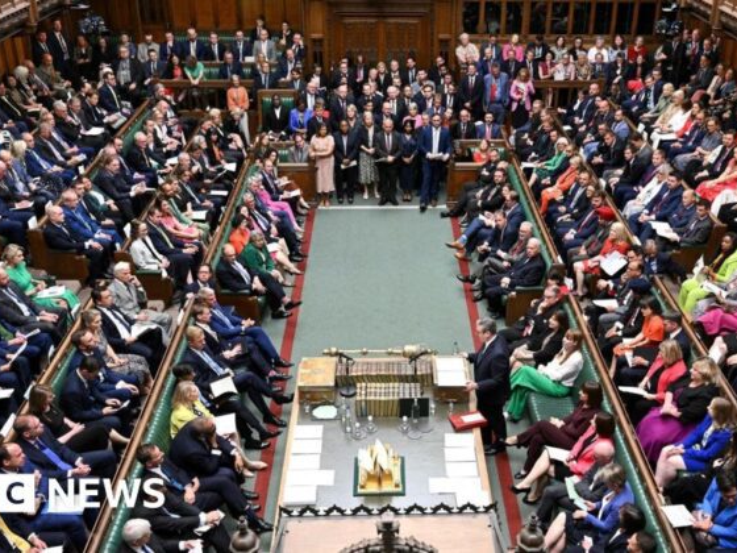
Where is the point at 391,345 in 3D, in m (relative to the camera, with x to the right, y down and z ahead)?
(0.25, 0.75, 9.07)

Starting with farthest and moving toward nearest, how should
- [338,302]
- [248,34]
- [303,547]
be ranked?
[248,34] → [338,302] → [303,547]

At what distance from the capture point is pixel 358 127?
1291cm

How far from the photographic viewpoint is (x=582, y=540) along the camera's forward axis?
564 cm

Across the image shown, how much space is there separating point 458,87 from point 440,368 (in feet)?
30.2

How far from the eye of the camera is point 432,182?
13.0m

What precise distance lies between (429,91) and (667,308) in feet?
22.9

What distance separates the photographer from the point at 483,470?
21.2ft

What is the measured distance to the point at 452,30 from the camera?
688 inches

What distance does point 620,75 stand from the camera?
15.8m

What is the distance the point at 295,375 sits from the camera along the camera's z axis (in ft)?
28.2

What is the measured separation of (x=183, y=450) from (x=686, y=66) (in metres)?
13.0

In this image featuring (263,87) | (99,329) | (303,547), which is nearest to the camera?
(303,547)

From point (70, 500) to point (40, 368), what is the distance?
2.26 meters

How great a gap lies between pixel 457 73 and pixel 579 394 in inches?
444

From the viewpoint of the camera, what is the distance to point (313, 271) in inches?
430

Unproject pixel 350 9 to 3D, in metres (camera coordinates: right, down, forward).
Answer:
(-0.37, -5.51, 17.24)

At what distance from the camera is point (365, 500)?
6152mm

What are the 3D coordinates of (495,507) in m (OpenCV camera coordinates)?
(0.89, 1.62, 5.85)

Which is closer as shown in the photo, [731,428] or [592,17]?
[731,428]

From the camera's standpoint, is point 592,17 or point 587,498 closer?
point 587,498

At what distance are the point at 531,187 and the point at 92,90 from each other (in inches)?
290
